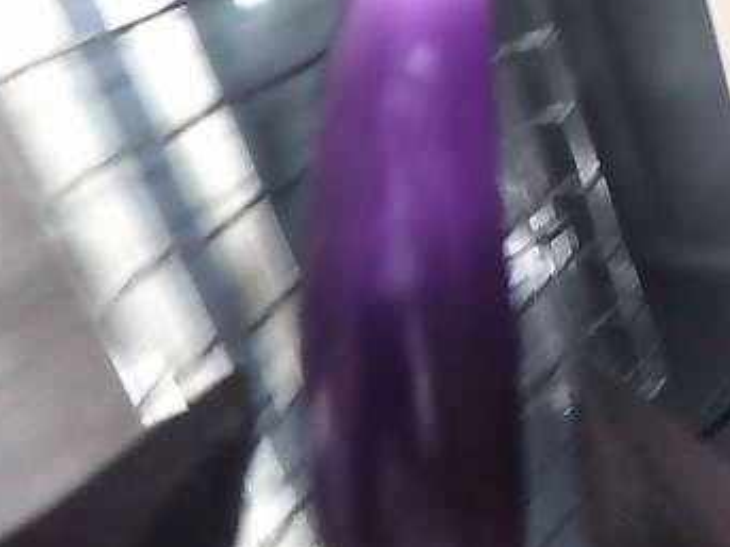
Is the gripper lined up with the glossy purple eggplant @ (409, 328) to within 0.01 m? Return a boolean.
False
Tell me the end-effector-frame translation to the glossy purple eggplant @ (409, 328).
0.001 m left / 0.023 m down / 0.055 m forward
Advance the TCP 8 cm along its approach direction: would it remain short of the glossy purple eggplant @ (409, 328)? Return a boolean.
False
